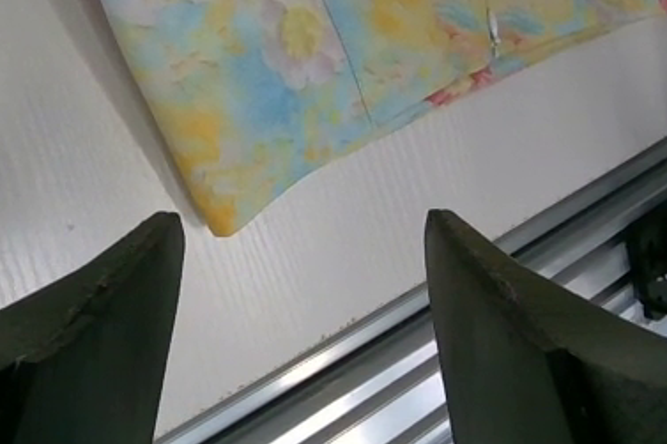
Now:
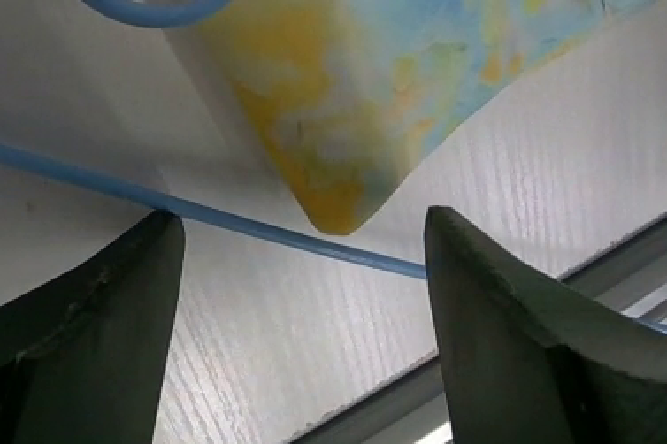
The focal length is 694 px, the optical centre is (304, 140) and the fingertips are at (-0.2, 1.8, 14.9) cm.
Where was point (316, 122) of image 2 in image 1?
[212, 172]
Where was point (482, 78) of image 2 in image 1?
[305, 158]
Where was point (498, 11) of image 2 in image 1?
[311, 123]
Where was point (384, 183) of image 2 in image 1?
[249, 209]
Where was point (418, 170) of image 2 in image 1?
[270, 206]
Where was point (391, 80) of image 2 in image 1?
[253, 154]
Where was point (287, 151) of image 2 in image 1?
[197, 186]
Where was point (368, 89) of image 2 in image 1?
[240, 158]
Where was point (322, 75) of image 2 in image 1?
[216, 148]
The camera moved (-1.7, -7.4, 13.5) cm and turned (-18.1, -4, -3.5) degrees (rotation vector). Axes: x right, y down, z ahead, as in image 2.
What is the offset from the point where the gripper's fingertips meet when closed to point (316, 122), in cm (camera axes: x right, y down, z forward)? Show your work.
Match in image 1: (212, 172)
Lens distortion: small
Without the rotation = (212, 172) rotated by (18.1, 4, 3.5) degrees = (264, -56)
Disparity in y = -56 - 122 = -178 px
Pixels from centre = -56 - 140 = -196 px
Depth = (focal length · move down - pixels from centre · move ahead) / disparity = (694 · (-7.4) - (-196) · 13.5) / (-178) = (-5135.6 - (-2646)) / (-178) = -2489.6 / (-178) = 14.0 cm
Right of the camera = (x - centre x) · depth / focal length = (316 - 304) · 14.0 / 694 = 0.2 cm
Down from the camera = (y - centre y) · depth / focal length = (122 - 140) · 14.0 / 694 = -0.4 cm
From the fingertips = (right, down, depth) - fingertips = (0.2, -0.4, 14.0) - (-0.2, 1.8, 14.9) = (0.4, -2.2, -0.9) cm
Would the fingertips close on that exact spot? no
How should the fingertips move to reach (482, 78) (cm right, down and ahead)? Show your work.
Match in image 1: (305, 158)
Lens distortion: small
Without the rotation = (305, 158) rotated by (18.1, 4, 3.5) degrees = (361, -66)
Disparity in y = -66 - 78 = -144 px
Pixels from centre = -66 - 140 = -206 px
Depth = (focal length · move down - pixels from centre · move ahead) / disparity = (694 · (-7.4) - (-206) · 13.5) / (-144) = (-5135.6 - (-2781)) / (-144) = -2354.6 / (-144) = 16.4 cm
Right of the camera = (x - centre x) · depth / focal length = (482 - 304) · 16.4 / 694 = 4.2 cm
Down from the camera = (y - centre y) · depth / focal length = (78 - 140) · 16.4 / 694 = -1.5 cm
From the fingertips = (right, down, depth) - fingertips = (4.2, -1.5, 16.4) - (-0.2, 1.8, 14.9) = (4.4, -3.3, 1.5) cm
Would the fingertips close on that exact spot? no
